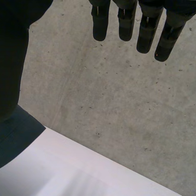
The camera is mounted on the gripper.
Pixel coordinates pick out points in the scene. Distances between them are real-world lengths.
If I drew a straight line from the spot at pixel (120, 56) to the spot at pixel (170, 151), how long would it be? Round it. Answer: approximately 43 cm
Judging from the image, how far is the spot at pixel (35, 71) from the spot at pixel (164, 184)? Round it. Answer: approximately 73 cm
What distance separates the spot at pixel (120, 56) from the camera? Round it. Answer: approximately 65 cm
Find the distance between the spot at pixel (72, 155) and the camera. Round it. Answer: approximately 60 cm
Distance of the spot at pixel (170, 151) from the lens? Round it. Answer: approximately 64 cm
What's the depth of the spot at pixel (103, 132) in this frame? Round it. Answer: approximately 69 cm
So is the spot at pixel (164, 184) further from the camera than 100 cm, would you say? (yes/no) Answer: no
Find the distance between the spot at pixel (35, 71) and the camera. Round it. Answer: approximately 73 cm
